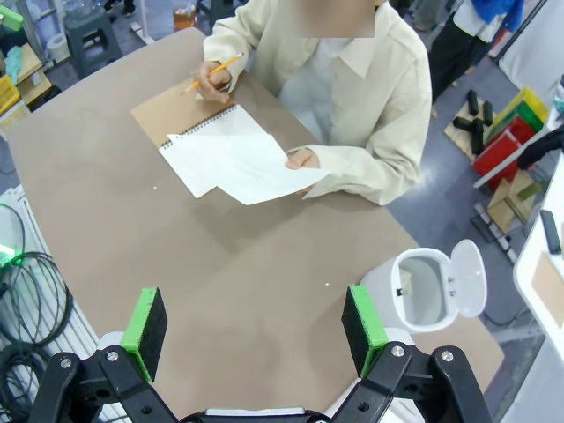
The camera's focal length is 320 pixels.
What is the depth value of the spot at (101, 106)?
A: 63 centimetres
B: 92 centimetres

A

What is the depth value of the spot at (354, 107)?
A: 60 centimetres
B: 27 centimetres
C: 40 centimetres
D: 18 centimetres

A

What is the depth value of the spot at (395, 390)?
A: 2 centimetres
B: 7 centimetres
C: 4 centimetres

B

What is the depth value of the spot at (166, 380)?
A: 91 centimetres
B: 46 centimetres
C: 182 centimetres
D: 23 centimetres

B

